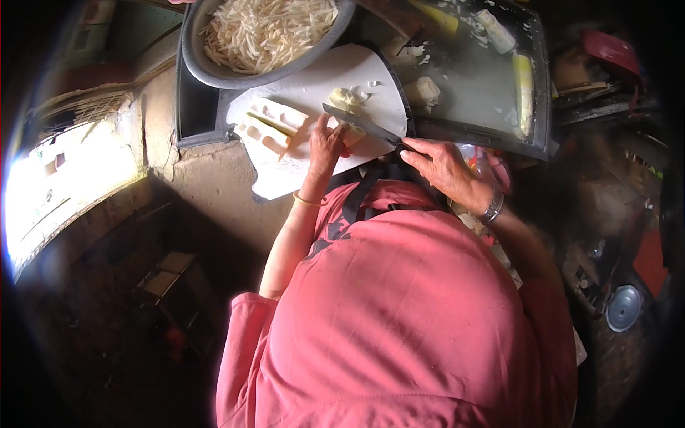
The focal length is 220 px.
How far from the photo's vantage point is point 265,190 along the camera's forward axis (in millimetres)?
490

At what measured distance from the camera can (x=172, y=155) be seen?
4.156ft

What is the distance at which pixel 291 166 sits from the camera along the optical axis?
469mm

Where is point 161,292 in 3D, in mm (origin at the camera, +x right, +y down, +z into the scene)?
(-1374, 554, 1113)

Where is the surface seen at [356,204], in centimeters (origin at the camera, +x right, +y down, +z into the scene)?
(1.6, -1.9, 31.5)

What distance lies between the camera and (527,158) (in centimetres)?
83.4

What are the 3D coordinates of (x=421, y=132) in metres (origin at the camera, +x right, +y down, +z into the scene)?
(0.169, -0.190, 0.442)

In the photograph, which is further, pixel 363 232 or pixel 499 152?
pixel 499 152

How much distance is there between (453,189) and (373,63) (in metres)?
0.33

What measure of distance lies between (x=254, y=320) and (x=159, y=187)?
197.7 cm

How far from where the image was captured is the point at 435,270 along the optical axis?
0.17 meters

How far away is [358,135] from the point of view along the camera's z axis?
40.6 cm

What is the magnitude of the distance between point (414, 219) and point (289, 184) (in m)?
0.33

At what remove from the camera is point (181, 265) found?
136.9cm

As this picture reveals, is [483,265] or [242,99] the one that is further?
[242,99]

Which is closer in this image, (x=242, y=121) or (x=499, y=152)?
(x=242, y=121)

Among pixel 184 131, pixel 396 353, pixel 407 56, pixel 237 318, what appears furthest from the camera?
pixel 184 131

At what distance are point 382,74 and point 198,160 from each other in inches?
56.71

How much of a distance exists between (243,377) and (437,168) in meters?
0.37

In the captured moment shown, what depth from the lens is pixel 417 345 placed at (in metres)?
0.13

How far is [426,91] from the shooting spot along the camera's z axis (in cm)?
44.0

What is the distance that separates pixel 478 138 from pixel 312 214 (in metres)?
0.42

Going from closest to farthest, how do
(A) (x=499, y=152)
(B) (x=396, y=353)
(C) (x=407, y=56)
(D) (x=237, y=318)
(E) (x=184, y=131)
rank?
(B) (x=396, y=353) < (D) (x=237, y=318) < (C) (x=407, y=56) < (E) (x=184, y=131) < (A) (x=499, y=152)
